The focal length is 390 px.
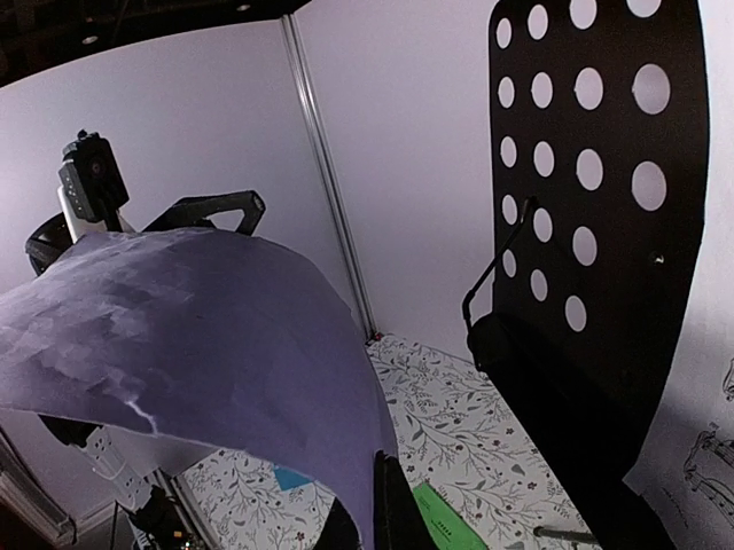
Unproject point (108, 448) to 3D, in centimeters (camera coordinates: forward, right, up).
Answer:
(47.6, -41.0, -27.6)

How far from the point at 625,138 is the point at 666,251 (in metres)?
0.06

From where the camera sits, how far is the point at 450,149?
717mm

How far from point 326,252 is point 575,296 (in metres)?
0.89

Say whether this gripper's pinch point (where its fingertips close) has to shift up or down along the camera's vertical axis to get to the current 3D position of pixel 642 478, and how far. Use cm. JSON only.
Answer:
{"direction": "down", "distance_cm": 5.0}

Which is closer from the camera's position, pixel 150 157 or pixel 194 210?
pixel 194 210

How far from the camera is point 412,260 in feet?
3.10

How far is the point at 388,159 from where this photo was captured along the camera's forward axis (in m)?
0.85

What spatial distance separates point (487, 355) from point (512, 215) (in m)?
0.11

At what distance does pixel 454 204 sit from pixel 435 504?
1.895 feet

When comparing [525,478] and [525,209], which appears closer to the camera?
[525,209]

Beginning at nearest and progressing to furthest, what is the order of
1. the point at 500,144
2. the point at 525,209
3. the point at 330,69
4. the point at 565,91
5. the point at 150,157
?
the point at 565,91 → the point at 525,209 → the point at 500,144 → the point at 150,157 → the point at 330,69

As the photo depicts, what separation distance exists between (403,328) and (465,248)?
375 millimetres

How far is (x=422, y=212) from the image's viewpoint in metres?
0.85

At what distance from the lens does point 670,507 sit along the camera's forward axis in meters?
0.12

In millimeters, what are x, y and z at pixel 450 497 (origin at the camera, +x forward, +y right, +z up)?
(610, 145, -402)

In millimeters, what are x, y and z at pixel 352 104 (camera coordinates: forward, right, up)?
(840, -38, 385)

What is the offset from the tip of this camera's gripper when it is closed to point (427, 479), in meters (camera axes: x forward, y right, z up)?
(0.568, 0.108, -0.337)

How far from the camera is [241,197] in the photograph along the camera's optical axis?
23.6 cm

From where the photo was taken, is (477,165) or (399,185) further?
(399,185)

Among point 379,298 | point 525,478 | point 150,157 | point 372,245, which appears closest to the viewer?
point 525,478

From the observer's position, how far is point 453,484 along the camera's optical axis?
0.64 metres

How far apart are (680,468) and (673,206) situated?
4.52 inches

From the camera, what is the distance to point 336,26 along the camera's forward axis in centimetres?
75.1

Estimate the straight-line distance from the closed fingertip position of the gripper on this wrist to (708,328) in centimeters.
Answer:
13.1

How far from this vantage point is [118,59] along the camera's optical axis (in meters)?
0.60

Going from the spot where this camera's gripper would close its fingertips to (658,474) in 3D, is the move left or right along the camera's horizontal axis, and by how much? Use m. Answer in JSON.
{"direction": "right", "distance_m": 0.136}
